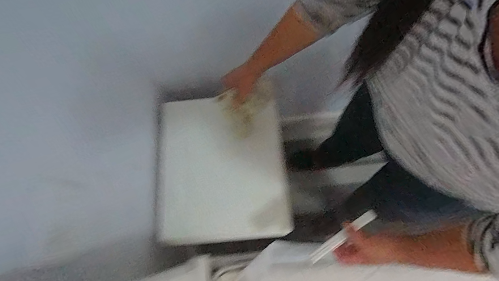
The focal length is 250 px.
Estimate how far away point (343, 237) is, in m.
0.467
